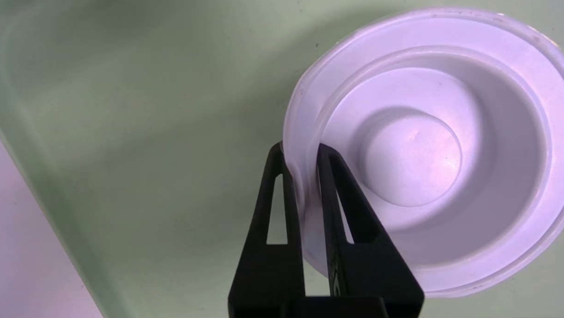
Q1. What's the z-distance of the white spool-like disc near (415, 165) from the camera? Answer in centimetres. Round it.
A1. 16 centimeters

Q2. What's the z-distance of point (231, 89) from the camera? Answer in centimetres. Round it.
A2. 13 centimeters

Q3. What's the z-distance of point (466, 33) from the camera? Answer in centimetres. Round it.
A3. 13 centimeters

Q4. What's the z-distance of point (511, 108) from the camera? Answer in centimetres. Round it.
A4. 15 centimeters

Q5. What's the z-distance of point (428, 28) from the camera? Answer in centimetres. Round it.
A5. 13 centimeters

Q6. What's the z-distance of point (160, 218) from the camera? Answer in centimetres. Round it.
A6. 15 centimeters

